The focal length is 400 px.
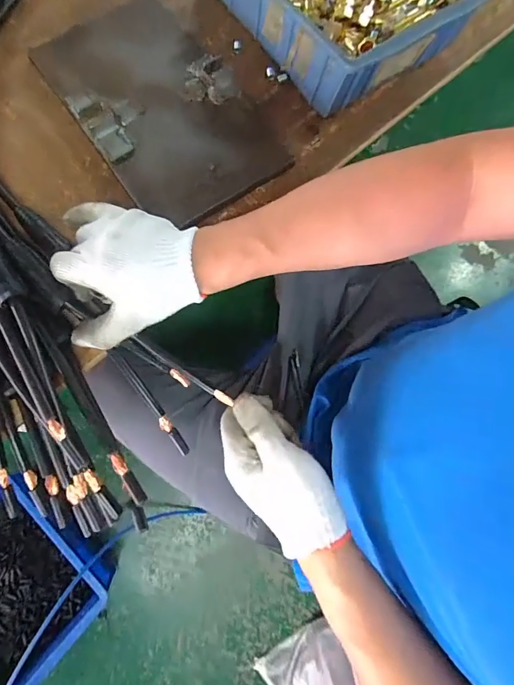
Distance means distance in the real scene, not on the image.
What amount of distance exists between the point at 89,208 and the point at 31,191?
0.08 m

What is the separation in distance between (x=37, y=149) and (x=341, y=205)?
33.4cm

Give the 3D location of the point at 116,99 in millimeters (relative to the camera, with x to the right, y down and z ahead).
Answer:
(-157, -278, 397)

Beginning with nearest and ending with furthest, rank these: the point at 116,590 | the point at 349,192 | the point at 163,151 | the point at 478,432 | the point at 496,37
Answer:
1. the point at 478,432
2. the point at 349,192
3. the point at 163,151
4. the point at 496,37
5. the point at 116,590

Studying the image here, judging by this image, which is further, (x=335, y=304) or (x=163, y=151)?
(x=335, y=304)

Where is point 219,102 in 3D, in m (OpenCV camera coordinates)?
(-0.044, -0.277, 0.421)

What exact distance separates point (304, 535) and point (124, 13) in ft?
1.96

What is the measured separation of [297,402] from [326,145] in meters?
0.34

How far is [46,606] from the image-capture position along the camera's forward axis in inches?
36.82

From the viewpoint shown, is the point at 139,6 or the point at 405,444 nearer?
the point at 405,444

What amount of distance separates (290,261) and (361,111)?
23.9 centimetres

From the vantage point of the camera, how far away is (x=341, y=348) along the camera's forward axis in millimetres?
611

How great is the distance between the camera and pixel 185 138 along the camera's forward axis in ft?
1.35

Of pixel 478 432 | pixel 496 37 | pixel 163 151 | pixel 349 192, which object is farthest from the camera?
pixel 496 37

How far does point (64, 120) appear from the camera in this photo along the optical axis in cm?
39.8

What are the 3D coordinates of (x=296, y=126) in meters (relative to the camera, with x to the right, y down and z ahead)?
(0.043, -0.256, 0.451)

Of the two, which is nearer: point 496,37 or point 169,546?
point 496,37

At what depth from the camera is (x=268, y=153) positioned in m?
0.43

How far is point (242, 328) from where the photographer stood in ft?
3.41

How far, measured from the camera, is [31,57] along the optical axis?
396 millimetres

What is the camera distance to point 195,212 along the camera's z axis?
1.335 feet

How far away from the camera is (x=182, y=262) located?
345 mm

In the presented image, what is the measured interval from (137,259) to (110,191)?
0.437ft
